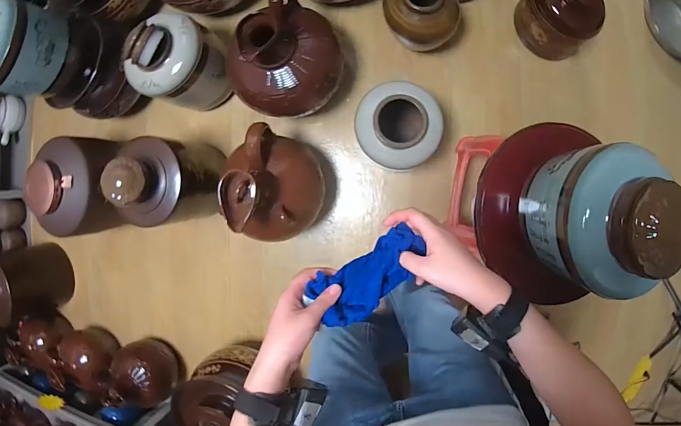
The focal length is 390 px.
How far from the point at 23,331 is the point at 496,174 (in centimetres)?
200.0

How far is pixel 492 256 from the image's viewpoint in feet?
2.29

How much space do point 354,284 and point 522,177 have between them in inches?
17.66

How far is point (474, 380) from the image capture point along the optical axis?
473 millimetres

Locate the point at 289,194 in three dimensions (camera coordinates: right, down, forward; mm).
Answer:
(-133, -49, 995)

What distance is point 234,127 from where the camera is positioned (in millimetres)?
1257

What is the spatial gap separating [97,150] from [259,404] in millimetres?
1012

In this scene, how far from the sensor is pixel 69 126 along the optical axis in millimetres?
1438

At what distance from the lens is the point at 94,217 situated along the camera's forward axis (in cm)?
97.4

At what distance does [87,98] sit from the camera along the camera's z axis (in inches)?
39.16

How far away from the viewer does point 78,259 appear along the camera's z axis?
1.38m

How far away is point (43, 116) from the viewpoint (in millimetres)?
1379

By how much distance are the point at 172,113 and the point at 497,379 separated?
128.8 cm

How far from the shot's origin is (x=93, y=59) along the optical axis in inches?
36.51

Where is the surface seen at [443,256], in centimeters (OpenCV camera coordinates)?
(10.6, 4.4, 38.3)

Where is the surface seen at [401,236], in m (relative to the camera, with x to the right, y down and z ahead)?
(0.072, 0.027, 0.444)
